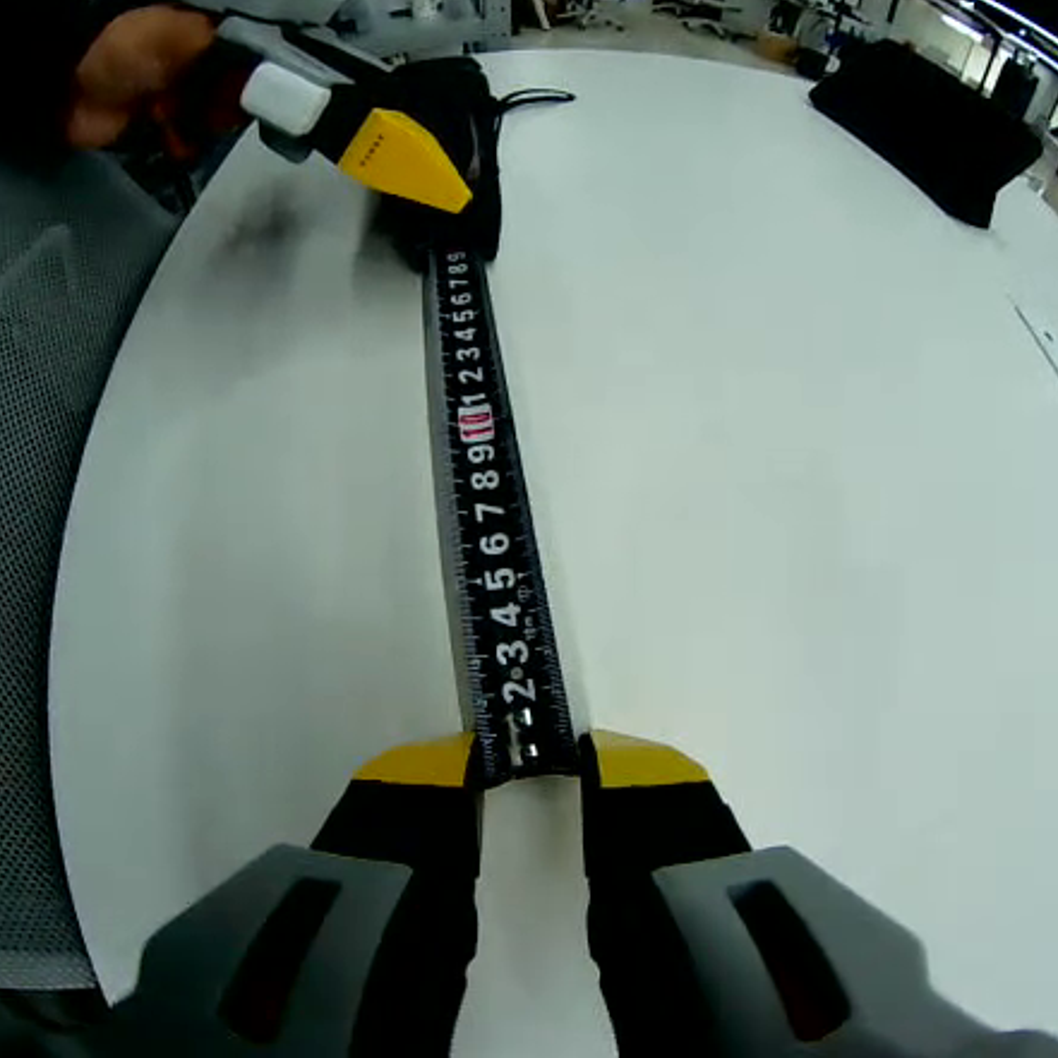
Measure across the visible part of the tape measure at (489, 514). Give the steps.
Real size: about 2.5 cm
Endpoints: (440, 521), (528, 509)
Size in the image = sqrt((528 - 440)^2 + (521 - 509)^2) = 89 px
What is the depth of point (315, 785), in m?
0.119
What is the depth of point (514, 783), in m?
0.118
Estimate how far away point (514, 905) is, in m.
0.104
